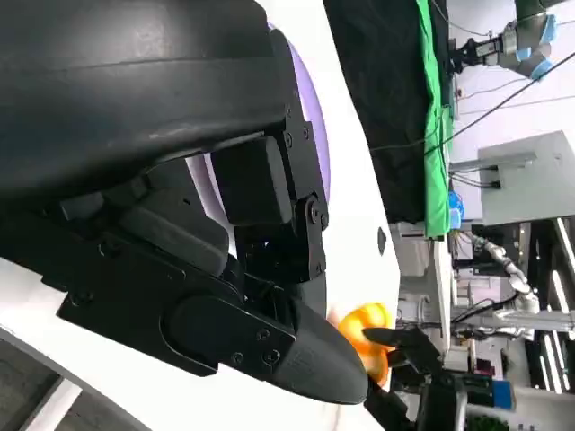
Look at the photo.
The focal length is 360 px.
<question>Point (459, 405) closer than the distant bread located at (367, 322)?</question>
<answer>yes</answer>
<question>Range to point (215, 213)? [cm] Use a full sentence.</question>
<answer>The camera sees point (215, 213) at a depth of 23.8 cm.</answer>
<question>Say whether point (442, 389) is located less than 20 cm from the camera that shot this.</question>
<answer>no</answer>
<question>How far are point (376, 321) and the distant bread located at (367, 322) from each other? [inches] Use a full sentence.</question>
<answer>The segment joining point (376, 321) and the distant bread located at (367, 322) has a length of 0.6 in.</answer>
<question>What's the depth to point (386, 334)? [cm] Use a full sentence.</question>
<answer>From where the picture was taken, point (386, 334) is about 36.6 cm away.</answer>
